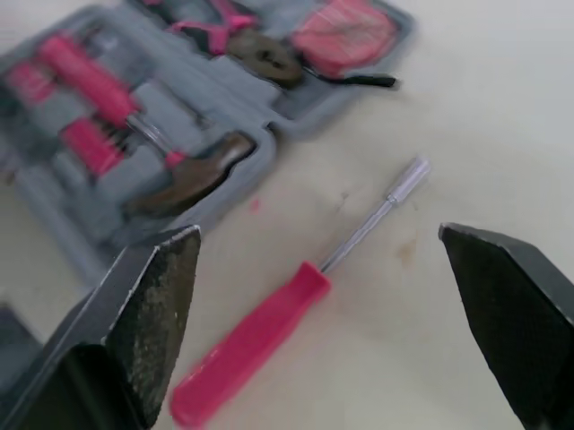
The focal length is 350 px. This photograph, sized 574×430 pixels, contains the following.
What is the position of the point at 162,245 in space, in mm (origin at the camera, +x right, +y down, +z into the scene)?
(-26, 6, 73)

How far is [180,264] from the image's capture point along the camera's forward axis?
82 mm

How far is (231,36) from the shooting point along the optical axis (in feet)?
0.75

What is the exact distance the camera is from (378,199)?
0.19 metres

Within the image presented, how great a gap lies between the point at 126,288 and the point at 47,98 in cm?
22.1

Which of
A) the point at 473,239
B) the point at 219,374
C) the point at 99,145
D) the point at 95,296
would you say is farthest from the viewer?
the point at 99,145

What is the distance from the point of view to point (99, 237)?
0.593ft

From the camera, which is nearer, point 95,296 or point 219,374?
point 95,296

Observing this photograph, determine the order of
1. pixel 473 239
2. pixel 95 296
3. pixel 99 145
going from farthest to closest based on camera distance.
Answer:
pixel 99 145 → pixel 473 239 → pixel 95 296

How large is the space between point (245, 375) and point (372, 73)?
174 mm

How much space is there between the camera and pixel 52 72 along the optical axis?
0.755 ft

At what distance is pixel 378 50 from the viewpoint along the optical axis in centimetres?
21.4

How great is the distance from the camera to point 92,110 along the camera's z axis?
8.39 inches

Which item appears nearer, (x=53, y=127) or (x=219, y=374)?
(x=219, y=374)

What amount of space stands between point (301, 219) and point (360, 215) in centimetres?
3.1

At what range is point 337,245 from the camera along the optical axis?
18.3cm

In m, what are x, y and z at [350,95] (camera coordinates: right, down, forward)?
(0.036, -0.070, 0.203)

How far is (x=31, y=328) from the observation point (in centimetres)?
18.0

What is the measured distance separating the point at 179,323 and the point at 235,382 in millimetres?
90

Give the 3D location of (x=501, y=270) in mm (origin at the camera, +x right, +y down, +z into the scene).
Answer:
(45, 11, 72)

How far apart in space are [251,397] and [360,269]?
79 millimetres

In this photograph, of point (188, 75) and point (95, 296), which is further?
point (188, 75)

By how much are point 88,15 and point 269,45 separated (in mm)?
136
